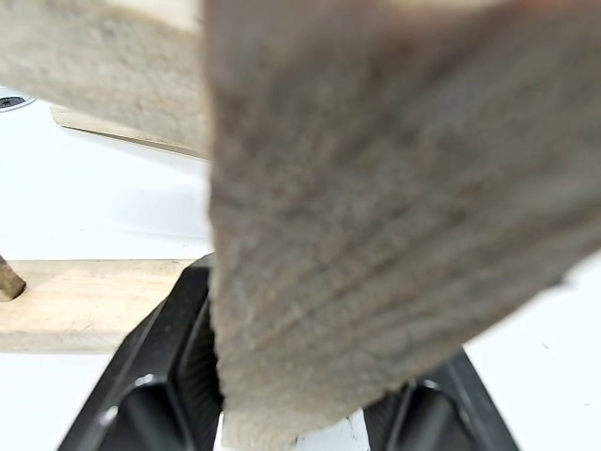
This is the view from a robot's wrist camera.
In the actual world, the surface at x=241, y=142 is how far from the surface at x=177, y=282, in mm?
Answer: 39
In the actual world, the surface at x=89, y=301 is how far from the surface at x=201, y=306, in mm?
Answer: 79
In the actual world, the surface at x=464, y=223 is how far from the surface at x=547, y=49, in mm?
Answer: 23
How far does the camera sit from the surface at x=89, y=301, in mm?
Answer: 110
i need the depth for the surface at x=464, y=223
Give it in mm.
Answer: 43
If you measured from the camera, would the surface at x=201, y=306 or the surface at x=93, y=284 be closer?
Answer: surface at x=201, y=306
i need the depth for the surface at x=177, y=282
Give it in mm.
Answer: 65
